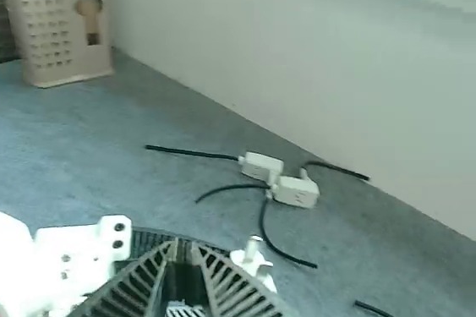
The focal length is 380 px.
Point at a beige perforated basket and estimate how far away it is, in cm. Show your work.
Position in the image: (62, 30)
Opposite edges: (11, 29), (108, 23)
Size in the image = sqrt((108 - 11)^2 + (29 - 23)^2) = 97 px
Physical size ≈ 16.1 cm
Distance = focal length * physical size / size in the image = 380 * 16.1 / 97 = 63.1 cm
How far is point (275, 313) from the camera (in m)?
0.094
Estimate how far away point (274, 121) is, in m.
0.659
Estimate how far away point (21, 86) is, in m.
0.650
